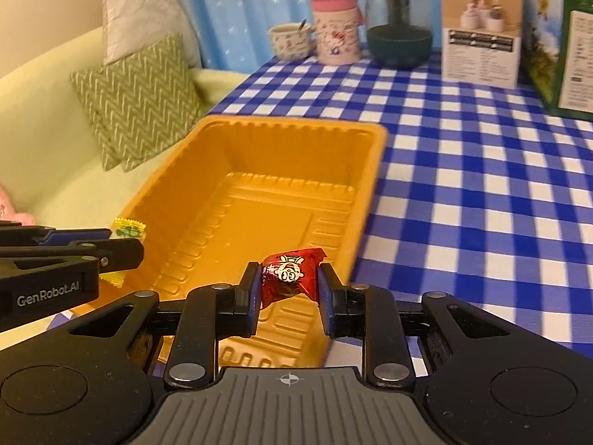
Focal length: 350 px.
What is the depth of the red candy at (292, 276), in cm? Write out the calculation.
Actual span: about 1.8 cm
Edges: (289, 251), (295, 294)
Span in the image = sqrt((295 - 289)^2 + (294 - 251)^2) = 43 px
Distance from the camera = focal length * actual span / span in the image = 350 * 1.8 / 43 = 14.7 cm
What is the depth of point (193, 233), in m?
0.351
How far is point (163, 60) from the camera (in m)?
1.082
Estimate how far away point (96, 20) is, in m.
1.195
